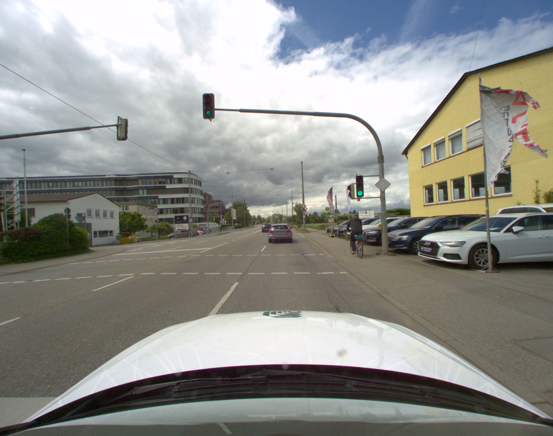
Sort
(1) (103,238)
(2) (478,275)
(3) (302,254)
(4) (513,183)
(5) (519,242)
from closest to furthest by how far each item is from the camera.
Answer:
(2) (478,275)
(5) (519,242)
(3) (302,254)
(4) (513,183)
(1) (103,238)

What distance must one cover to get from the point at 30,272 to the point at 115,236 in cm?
3742

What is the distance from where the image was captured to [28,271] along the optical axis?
10.3 metres

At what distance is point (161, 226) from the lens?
49.6 metres

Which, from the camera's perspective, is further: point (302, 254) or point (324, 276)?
point (302, 254)

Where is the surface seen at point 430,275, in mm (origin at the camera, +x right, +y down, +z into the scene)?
(3767, 1388, 5701)

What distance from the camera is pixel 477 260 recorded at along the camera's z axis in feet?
20.0

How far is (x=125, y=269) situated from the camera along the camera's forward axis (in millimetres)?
8675

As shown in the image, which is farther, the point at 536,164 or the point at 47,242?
the point at 47,242

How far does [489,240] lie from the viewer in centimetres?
604

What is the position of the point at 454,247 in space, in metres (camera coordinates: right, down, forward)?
(4.74, 0.77, 6.20)

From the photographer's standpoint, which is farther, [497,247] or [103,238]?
[103,238]

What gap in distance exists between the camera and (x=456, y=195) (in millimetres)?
17425

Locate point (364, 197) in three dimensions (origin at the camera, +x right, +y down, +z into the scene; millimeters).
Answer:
(3482, -778, 9327)

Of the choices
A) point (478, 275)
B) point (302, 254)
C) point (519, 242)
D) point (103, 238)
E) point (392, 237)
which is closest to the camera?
point (478, 275)

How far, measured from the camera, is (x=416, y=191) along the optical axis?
70.6 ft

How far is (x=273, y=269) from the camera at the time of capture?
7728 millimetres

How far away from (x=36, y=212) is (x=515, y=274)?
155ft

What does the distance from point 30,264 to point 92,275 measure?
7215 mm

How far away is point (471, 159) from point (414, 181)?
618 centimetres

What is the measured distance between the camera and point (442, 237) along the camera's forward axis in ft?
21.6

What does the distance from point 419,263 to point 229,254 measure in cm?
808

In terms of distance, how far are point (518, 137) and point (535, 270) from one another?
344 centimetres
